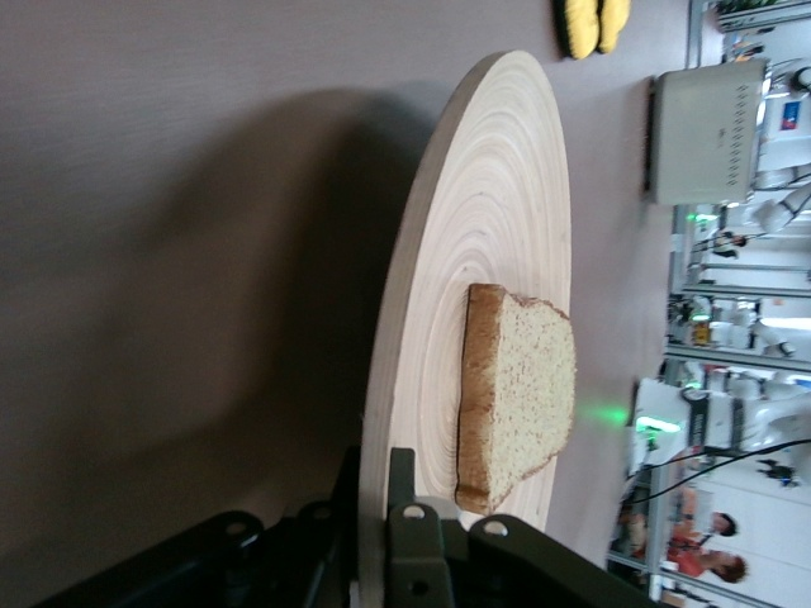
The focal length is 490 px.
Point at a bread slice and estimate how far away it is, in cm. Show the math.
Position in the image: (516, 411)
Opposite edges: (511, 488), (523, 298)
Span in the image = sqrt((523 - 511)^2 + (488 - 298)^2) = 190 px
Real span ≈ 10.1 cm
Depth = focal length * real span / span in the image = 490 * 10.1 / 190 = 26.0 cm
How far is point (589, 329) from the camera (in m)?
0.633
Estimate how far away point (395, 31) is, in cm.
22.5
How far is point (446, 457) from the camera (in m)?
0.226
